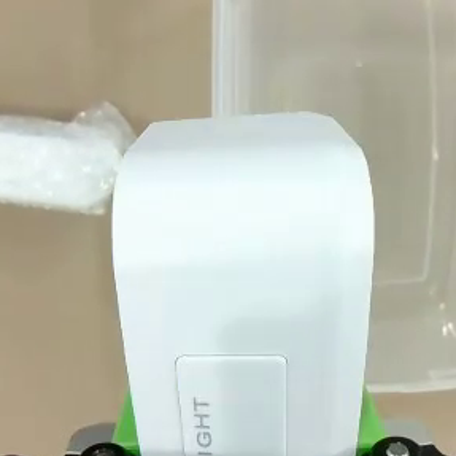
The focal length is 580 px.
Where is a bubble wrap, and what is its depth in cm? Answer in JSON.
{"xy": [0, 158], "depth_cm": 38.3}
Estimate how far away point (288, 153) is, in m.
0.093
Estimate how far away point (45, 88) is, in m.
0.451
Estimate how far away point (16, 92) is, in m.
0.453
